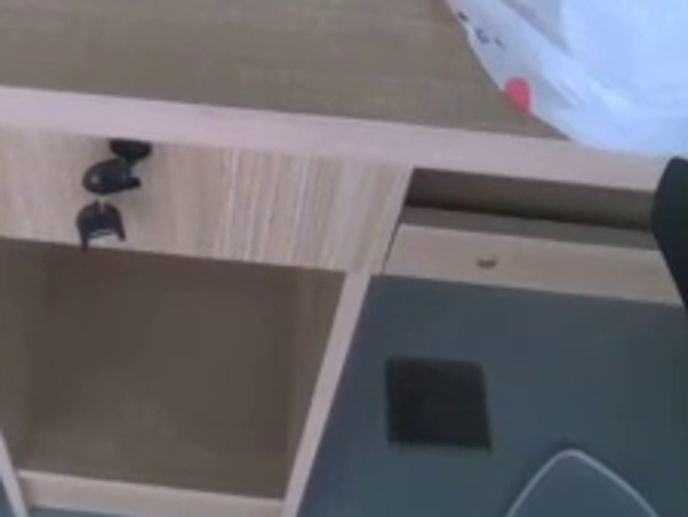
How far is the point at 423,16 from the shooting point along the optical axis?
20.53 inches

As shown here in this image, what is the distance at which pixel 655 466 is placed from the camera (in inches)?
45.91

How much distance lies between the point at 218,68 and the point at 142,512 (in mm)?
636

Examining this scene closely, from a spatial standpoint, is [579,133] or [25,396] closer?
[579,133]

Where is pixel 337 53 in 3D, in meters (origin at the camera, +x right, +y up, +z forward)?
(-0.005, 0.100, 0.499)

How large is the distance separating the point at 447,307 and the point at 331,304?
56.4 cm

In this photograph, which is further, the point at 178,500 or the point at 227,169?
the point at 178,500

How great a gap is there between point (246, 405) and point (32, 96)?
56.9cm

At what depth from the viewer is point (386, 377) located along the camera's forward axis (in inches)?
46.15

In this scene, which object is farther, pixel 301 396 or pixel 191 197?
pixel 301 396

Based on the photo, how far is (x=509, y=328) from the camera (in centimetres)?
123.3

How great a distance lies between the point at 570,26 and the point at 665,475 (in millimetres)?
830

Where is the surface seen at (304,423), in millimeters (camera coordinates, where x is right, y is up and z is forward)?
(-34, -129, 801)

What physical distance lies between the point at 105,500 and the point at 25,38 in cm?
61.0

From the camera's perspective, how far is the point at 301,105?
0.476m

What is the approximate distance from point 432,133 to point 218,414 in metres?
0.553

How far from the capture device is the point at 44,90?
0.456m

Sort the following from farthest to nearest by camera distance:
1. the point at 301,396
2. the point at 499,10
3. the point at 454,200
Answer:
the point at 301,396 > the point at 454,200 > the point at 499,10

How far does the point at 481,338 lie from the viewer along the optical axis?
1.220 meters

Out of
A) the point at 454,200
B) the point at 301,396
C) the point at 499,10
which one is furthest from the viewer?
the point at 301,396

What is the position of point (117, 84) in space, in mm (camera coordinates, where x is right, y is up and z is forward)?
(-107, 82, 465)

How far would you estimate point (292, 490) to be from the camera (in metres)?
0.891

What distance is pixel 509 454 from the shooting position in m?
1.147
